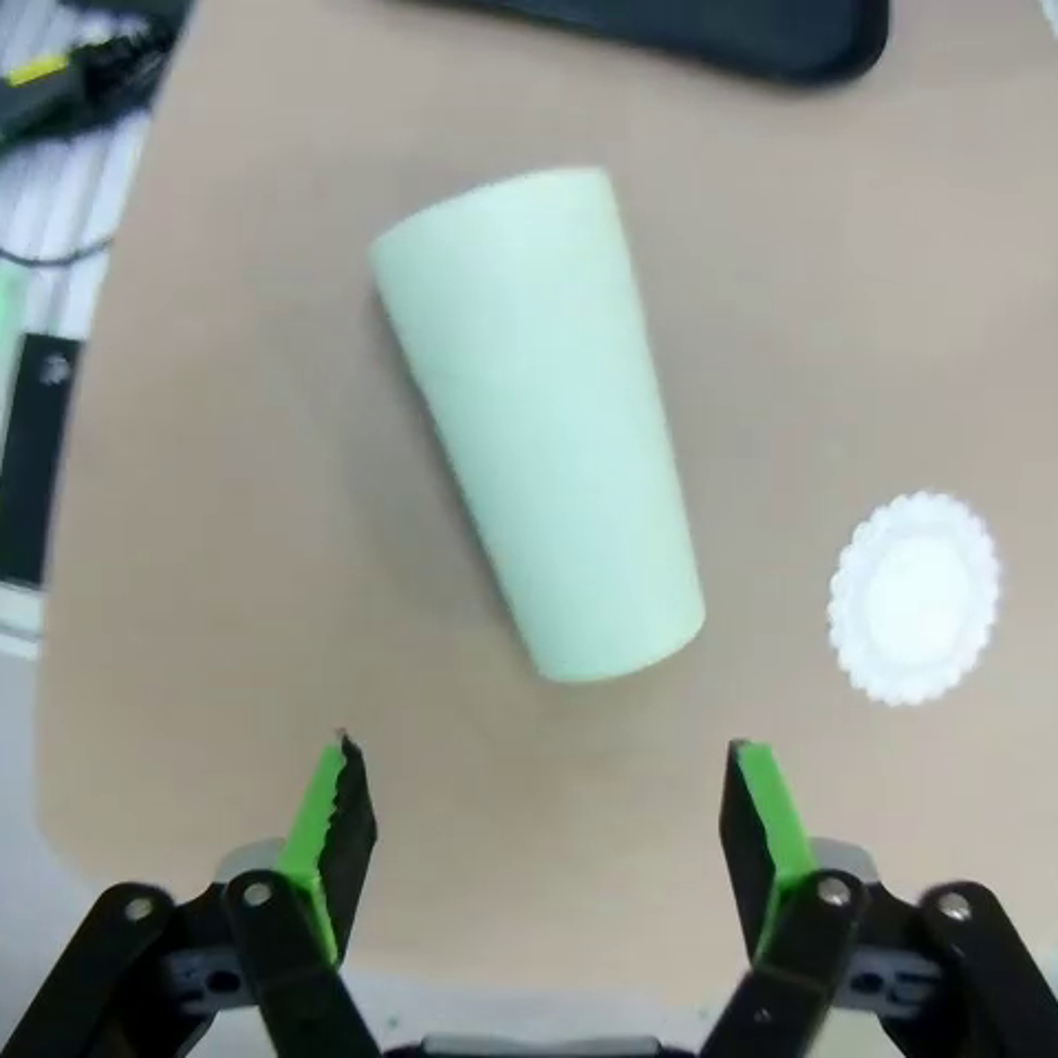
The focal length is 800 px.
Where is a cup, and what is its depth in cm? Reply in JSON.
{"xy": [508, 287], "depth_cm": 23.0}
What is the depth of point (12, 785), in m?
1.11
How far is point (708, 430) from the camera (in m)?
0.32
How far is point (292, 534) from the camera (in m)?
0.30
